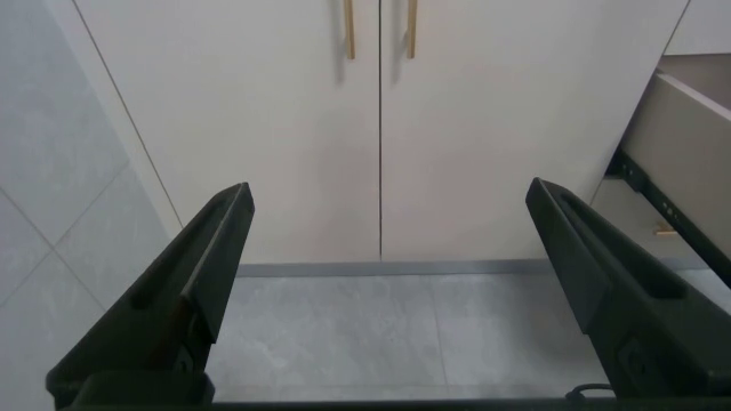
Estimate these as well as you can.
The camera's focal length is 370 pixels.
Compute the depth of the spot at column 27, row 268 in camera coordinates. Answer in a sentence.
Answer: The spot at column 27, row 268 lies at roughly 0.461 m from the camera.
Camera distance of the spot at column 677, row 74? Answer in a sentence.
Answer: The depth of the spot at column 677, row 74 is 0.551 m.
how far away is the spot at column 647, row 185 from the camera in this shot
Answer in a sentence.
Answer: The depth at the spot at column 647, row 185 is 0.589 m.
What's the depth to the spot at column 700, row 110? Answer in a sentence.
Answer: The distance between the lens and the spot at column 700, row 110 is 0.486 m.
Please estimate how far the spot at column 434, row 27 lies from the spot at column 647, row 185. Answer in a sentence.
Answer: Going straight from the spot at column 434, row 27 to the spot at column 647, row 185 covers 0.423 m.
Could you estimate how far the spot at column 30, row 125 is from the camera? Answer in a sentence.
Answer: The spot at column 30, row 125 lies at roughly 0.466 m from the camera.
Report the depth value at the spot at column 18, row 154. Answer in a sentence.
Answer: The spot at column 18, row 154 lies at roughly 0.450 m from the camera.
